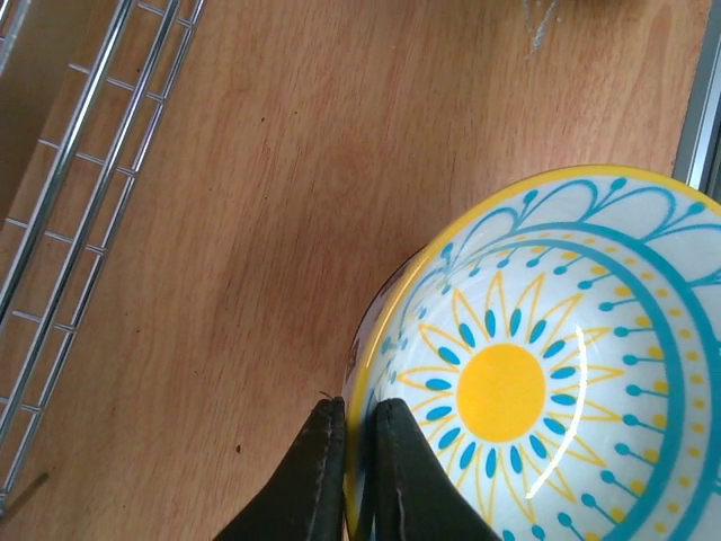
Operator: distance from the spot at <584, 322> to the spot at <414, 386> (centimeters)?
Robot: Approximately 6.0 centimeters.
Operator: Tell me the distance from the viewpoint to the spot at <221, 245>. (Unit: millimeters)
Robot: It's roughly 185 millimeters from the lens.
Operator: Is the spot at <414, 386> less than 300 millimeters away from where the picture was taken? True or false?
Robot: true
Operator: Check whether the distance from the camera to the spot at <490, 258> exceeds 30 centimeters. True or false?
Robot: false
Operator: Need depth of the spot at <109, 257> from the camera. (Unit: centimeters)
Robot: Close to 18.2 centimeters.
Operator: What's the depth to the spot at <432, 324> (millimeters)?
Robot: Approximately 137 millimeters.
